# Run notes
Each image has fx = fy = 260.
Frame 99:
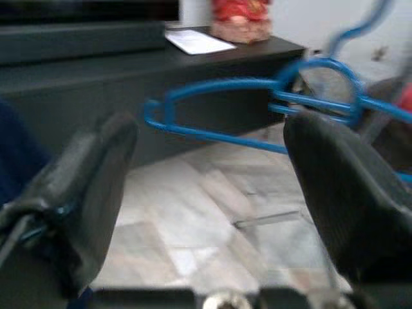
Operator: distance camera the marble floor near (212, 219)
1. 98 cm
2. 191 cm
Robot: 1.
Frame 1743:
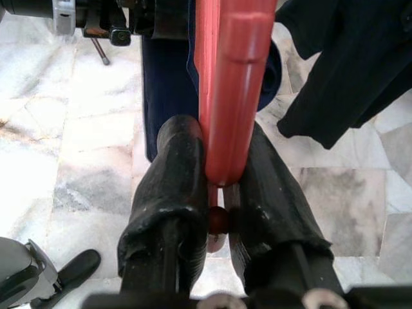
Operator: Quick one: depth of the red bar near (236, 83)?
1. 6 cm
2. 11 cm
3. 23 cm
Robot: 1.
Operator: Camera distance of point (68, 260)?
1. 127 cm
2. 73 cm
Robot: 2.
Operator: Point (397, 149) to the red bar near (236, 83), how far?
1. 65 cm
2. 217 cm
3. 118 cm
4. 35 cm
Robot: 3.
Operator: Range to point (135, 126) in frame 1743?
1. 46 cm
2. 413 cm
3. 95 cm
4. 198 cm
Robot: 3.
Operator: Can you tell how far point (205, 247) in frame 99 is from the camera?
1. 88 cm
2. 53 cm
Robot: 1.
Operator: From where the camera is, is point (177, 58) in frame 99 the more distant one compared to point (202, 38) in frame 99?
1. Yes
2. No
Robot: 2.
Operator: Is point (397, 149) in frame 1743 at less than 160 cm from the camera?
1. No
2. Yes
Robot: 2.
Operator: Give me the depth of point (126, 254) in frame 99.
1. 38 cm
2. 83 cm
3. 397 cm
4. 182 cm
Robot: 2.
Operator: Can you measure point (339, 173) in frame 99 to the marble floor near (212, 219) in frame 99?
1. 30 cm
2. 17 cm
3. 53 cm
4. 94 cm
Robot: 4.
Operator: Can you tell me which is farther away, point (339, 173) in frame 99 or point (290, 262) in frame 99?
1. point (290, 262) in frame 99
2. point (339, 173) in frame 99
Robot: 1.
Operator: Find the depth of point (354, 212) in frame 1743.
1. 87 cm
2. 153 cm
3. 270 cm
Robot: 1.
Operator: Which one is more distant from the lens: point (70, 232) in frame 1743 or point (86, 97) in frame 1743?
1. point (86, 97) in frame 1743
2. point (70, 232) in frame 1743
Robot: 1.
